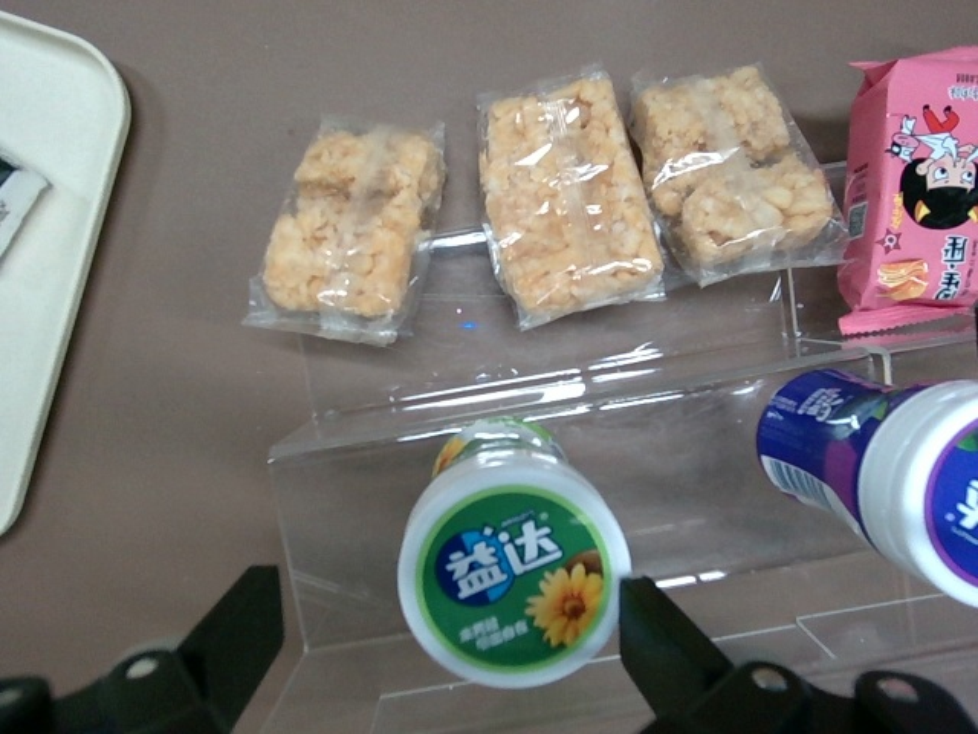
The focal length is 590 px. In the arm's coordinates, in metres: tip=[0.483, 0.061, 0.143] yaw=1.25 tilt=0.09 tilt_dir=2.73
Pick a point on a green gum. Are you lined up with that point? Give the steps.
Green gum: at (514, 569)
Going straight down, the gripper lands at: (458, 570)
Error right in the picture: about 0.014 m
Error up in the picture: about 0.006 m
Picture right, in the arm's axes = (cos(yaw), sin(yaw)) = (cos(1.25), sin(1.25)) = (0.315, 0.949)
Picture up, in the arm's axes = (-sin(yaw), cos(yaw)) = (-0.949, 0.315)
Move = error right * picture right + error up * picture up = 0.014 * (0.315, 0.949) + 0.006 * (-0.949, 0.315) = (-0.001, 0.015) m
New position = tip + move = (0.483, 0.061) + (-0.001, 0.015) = (0.482, 0.076) m
Distance to move = sqrt((-0.001)^2 + 0.015^2) = 0.015 m
Lined up (within 0.02 m)? 0.015 < 0.02, so yes
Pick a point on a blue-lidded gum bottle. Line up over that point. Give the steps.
Blue-lidded gum bottle: at (893, 457)
Going straight down, the gripper lands at: (458, 570)
Error right in the picture: about 0.108 m
Error up in the picture: about 0.030 m
Picture right, in the arm's axes = (cos(yaw), sin(yaw)) = (cos(1.25), sin(1.25)) = (0.315, 0.949)
Picture up, in the arm's axes = (-sin(yaw), cos(yaw)) = (-0.949, 0.315)
Move = error right * picture right + error up * picture up = 0.108 * (0.315, 0.949) + 0.030 * (-0.949, 0.315) = (0.006, 0.112) m
New position = tip + move = (0.483, 0.061) + (0.006, 0.112) = (0.489, 0.173) m
Distance to move = sqrt(0.006^2 + 0.112^2) = 0.112 m
Lined up before the move (within 0.02 m)? 0.112 >= 0.02, so no
